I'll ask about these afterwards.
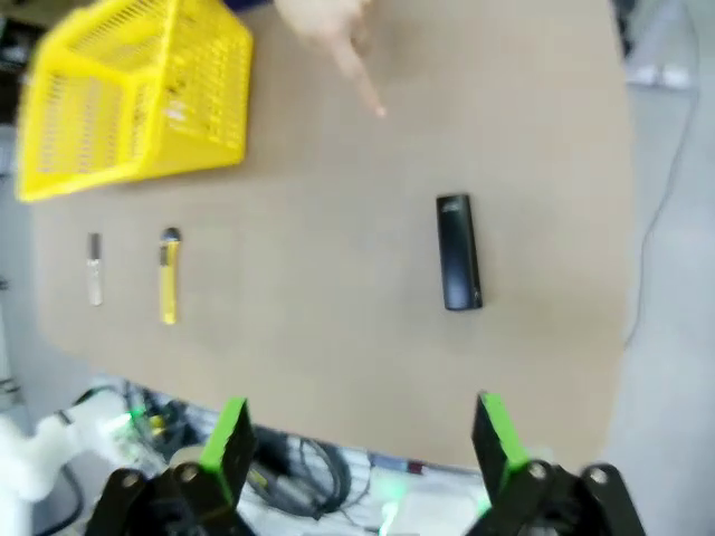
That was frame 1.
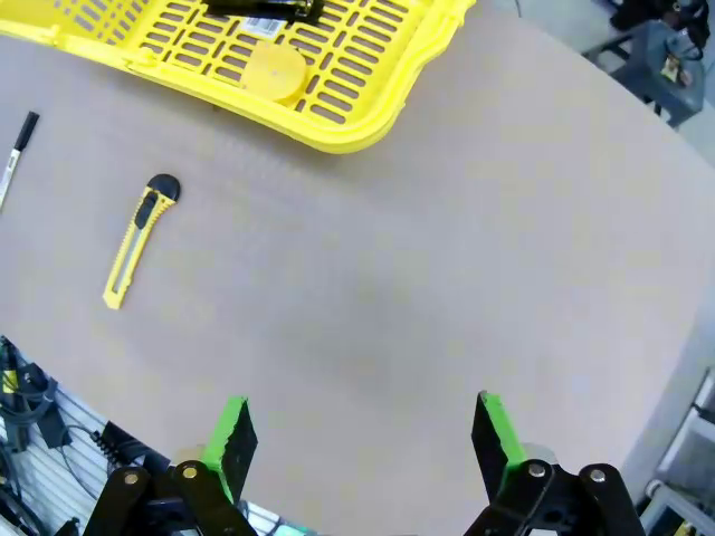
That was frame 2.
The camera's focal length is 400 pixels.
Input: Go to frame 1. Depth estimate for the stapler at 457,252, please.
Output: 36.7 centimeters
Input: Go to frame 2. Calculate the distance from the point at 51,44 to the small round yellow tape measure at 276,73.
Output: 19.9 centimeters
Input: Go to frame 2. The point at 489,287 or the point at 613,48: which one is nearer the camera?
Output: the point at 489,287
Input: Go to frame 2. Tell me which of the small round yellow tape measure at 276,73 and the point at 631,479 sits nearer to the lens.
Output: the small round yellow tape measure at 276,73
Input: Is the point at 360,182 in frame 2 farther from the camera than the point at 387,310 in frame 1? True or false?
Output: false
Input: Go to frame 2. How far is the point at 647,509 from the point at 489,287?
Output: 181.7 centimeters
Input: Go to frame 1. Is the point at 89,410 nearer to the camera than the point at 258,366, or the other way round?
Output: the point at 258,366
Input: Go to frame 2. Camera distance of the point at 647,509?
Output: 127.1 centimeters
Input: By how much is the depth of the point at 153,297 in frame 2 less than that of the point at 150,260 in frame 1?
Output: 22.5 centimeters
